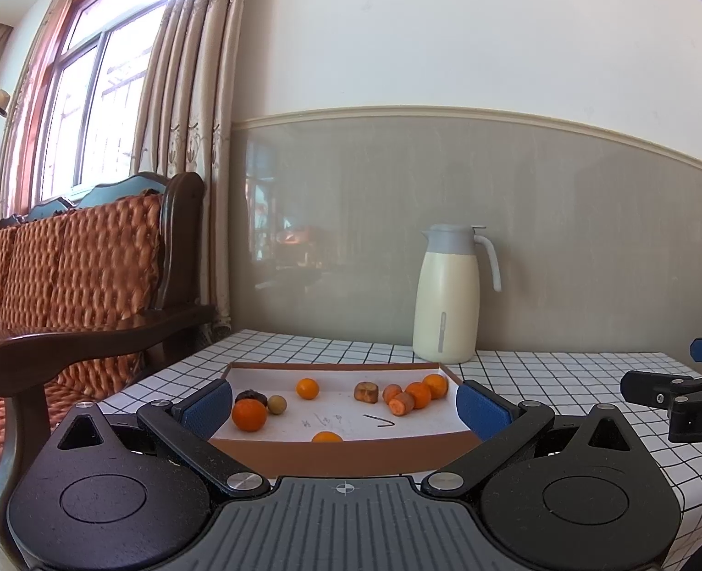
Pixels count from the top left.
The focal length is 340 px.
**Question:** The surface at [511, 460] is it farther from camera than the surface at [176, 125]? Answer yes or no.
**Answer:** no

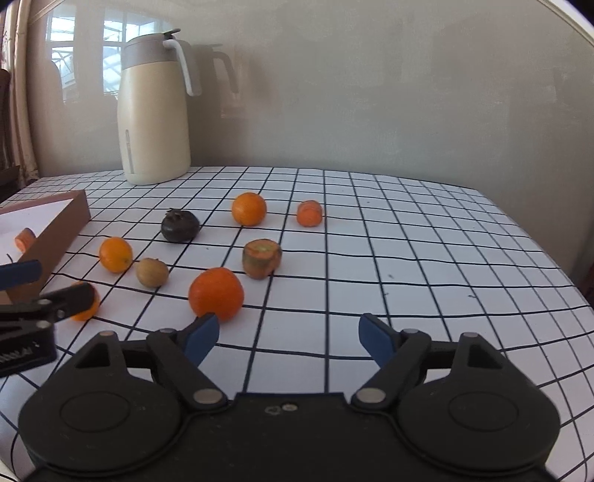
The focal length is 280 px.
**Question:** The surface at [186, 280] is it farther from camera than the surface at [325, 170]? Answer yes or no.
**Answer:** no

